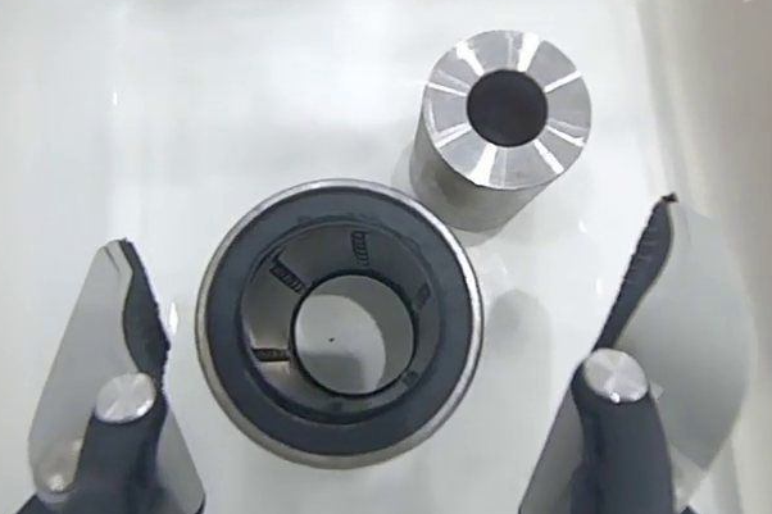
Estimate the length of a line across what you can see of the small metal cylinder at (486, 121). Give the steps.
Real size ≈ 3.6 cm
Endpoints: (433, 68), (548, 182)
Size in pixels = √((548 - 433)² + (182 - 68)²) = 162 px
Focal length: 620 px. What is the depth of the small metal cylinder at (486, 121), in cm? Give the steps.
Depth = focal length × real size / size in pixels = 620 × 3.6 / 162 = 13.8 cm
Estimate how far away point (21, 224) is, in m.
0.159
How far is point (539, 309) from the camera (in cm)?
17.8
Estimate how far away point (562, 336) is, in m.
0.176
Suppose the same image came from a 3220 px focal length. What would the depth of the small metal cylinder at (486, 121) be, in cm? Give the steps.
Depth = focal length × real size / size in pixels = 3220 × 3.6 / 162 = 71.6 cm
